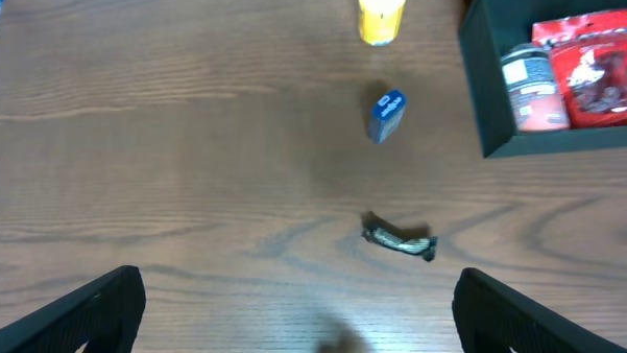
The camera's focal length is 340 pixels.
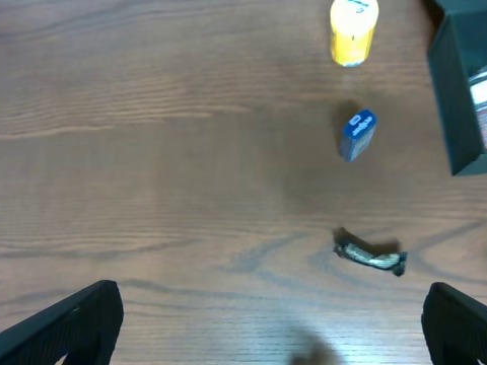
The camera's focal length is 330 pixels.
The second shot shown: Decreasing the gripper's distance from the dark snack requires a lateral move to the right.
